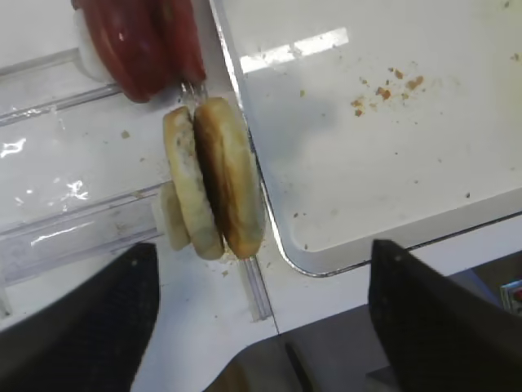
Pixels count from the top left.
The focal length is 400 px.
> How far does the bun halves seen at 217,188 sit from the gripper fingertips, in inches?
About 3.7 inches from the bun halves seen at 217,188.
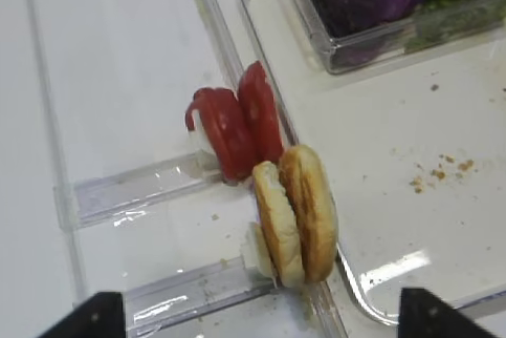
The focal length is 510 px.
> How far does the tray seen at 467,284 sit from the gripper fingertips, in inches?
About 11.9 inches from the tray.
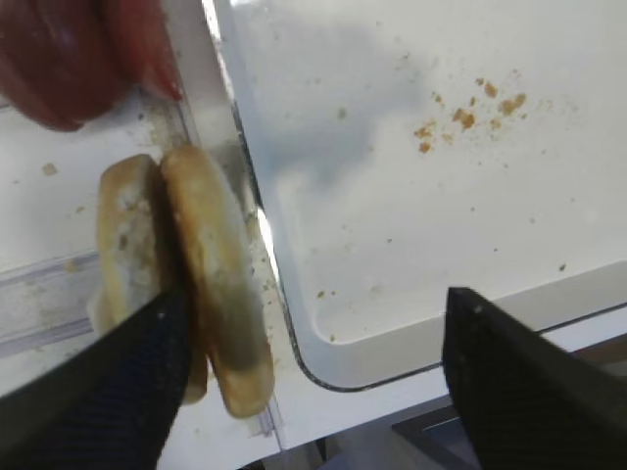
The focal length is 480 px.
> How far does the tray seen at 392,353 sit from the gripper fingertips, in inches?
About 5.1 inches from the tray seen at 392,353.
